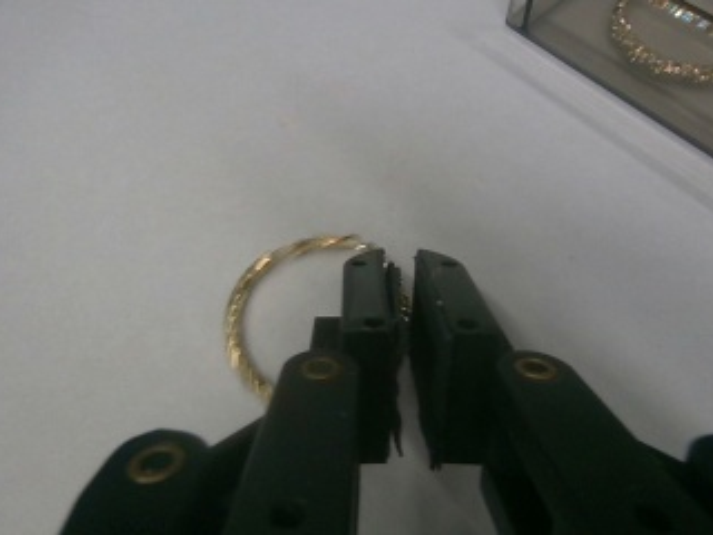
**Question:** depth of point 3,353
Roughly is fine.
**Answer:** It's 120 millimetres away.

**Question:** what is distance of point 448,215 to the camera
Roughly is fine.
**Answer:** I'd estimate 125 millimetres.

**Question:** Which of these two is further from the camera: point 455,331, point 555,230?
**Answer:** Probably point 555,230.

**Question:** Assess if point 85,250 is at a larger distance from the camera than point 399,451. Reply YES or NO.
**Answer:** YES

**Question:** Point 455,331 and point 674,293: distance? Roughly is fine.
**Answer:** Somewhere around 70 millimetres.

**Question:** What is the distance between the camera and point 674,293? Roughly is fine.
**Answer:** Estimated at 112 millimetres.

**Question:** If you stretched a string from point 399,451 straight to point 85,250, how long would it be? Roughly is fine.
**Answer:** The distance is about 97 millimetres.

